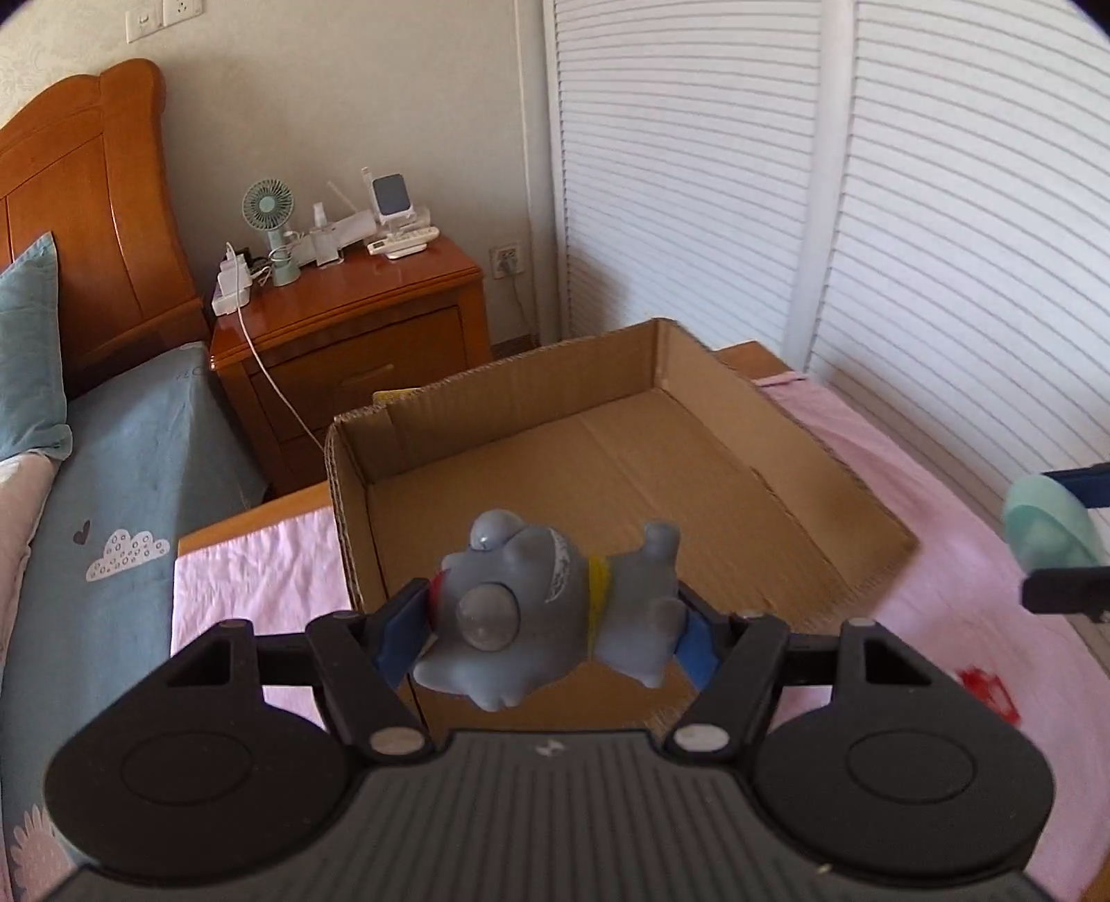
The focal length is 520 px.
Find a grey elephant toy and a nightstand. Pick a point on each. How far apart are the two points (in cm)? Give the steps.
Grey elephant toy: at (522, 608), depth ≈ 11.9 cm
Nightstand: at (360, 327), depth ≈ 77.2 cm
Difference in the image plane ≈ 39.5 cm
Depth difference = 77.2 - 11.9 = 65.3 cm
Distance = √(difference in the image plane² + depth difference²) = √(39.5² + 65.3²) = 76.3 cm
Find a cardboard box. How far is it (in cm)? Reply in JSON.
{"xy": [610, 434], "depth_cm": 37.0}
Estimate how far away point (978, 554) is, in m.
0.271
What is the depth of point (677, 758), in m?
0.057
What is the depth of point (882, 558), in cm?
22.5
